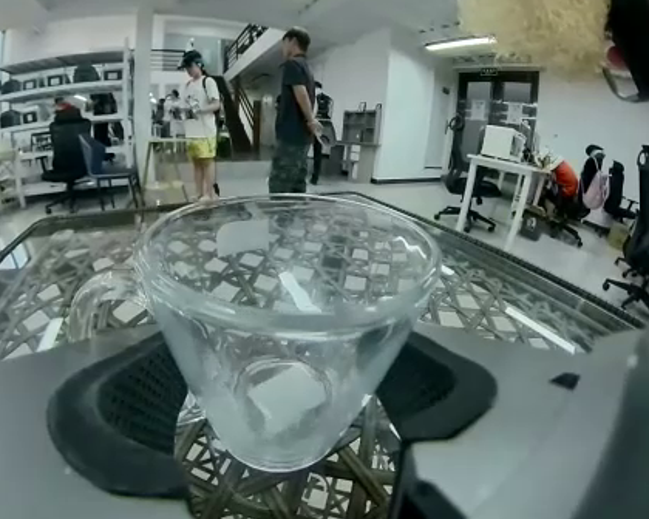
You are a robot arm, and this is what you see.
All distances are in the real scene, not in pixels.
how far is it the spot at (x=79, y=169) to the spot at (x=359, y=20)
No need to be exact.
4.39 m
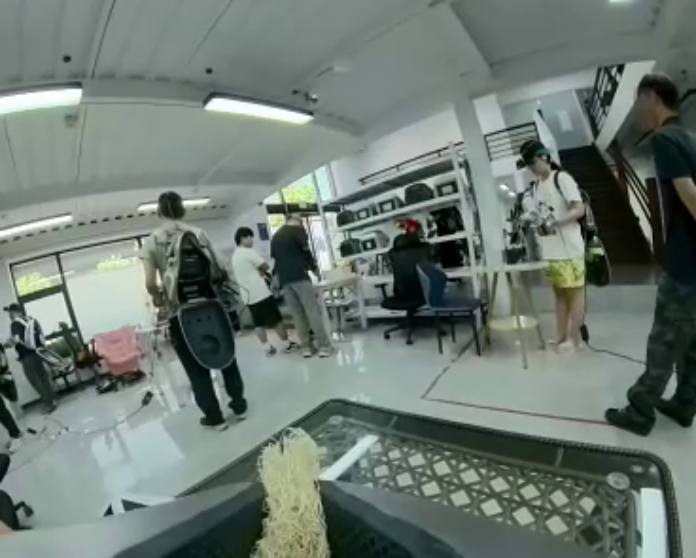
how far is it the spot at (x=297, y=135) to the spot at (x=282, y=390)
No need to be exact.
3.18 m
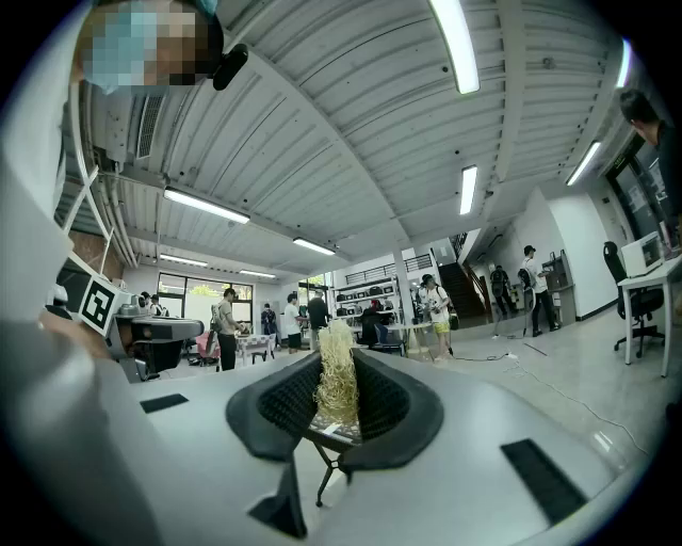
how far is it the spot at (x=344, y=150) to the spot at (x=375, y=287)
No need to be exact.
3.17 m
